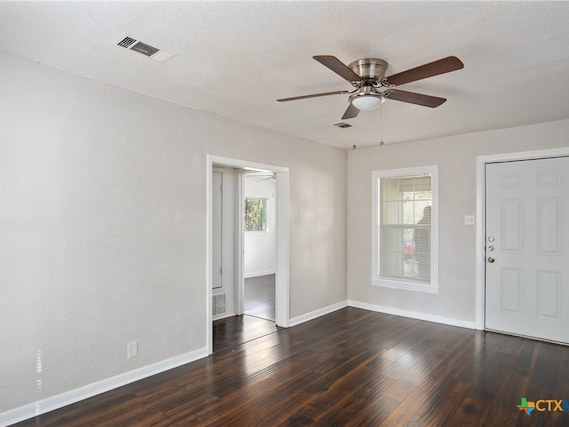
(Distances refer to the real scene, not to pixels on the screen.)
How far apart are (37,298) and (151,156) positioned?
1.44m

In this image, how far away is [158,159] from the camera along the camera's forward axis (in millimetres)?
3282

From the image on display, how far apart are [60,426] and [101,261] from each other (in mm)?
1164

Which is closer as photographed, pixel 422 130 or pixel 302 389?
pixel 302 389

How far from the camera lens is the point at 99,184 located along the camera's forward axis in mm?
2892

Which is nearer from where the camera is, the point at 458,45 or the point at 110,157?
the point at 458,45

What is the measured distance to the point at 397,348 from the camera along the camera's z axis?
3.88 metres

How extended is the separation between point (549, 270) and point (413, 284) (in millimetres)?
1595

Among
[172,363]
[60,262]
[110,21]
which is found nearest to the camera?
[110,21]

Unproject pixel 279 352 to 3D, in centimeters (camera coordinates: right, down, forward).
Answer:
(-5, 148, 378)

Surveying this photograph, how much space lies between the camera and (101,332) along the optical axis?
9.47ft

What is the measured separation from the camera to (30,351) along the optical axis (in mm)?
2510

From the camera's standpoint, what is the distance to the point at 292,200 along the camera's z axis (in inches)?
188

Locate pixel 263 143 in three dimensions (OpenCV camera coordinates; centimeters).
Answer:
(-26, -86, 434)

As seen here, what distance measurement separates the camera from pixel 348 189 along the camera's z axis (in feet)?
19.0

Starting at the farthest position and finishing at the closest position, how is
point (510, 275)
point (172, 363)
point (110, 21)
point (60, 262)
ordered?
point (510, 275) → point (172, 363) → point (60, 262) → point (110, 21)

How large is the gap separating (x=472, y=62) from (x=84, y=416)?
3.74 meters

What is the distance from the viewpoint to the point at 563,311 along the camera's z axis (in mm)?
3994

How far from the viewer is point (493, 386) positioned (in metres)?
3.01

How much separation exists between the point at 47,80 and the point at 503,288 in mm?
5169

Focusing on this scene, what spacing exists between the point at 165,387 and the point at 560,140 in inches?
190

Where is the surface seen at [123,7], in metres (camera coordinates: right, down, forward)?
(-0.86, -1.10, 1.88)

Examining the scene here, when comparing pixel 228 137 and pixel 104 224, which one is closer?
pixel 104 224
